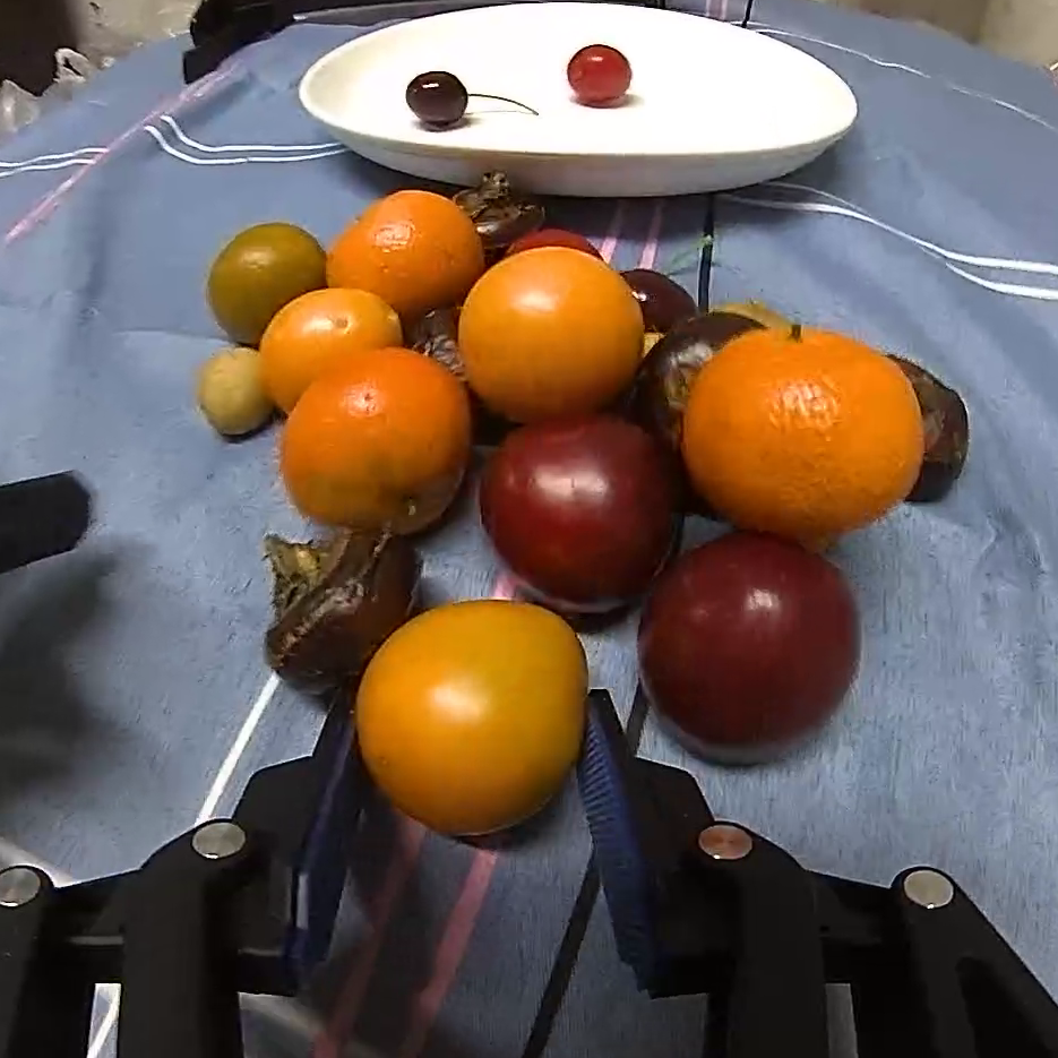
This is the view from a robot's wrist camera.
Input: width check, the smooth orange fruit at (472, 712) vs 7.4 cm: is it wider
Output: No.
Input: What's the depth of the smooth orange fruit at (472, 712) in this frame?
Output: About 9.8 cm.
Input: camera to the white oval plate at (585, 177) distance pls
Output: About 20.2 cm.
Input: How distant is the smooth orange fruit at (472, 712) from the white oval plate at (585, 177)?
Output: About 17.9 cm.
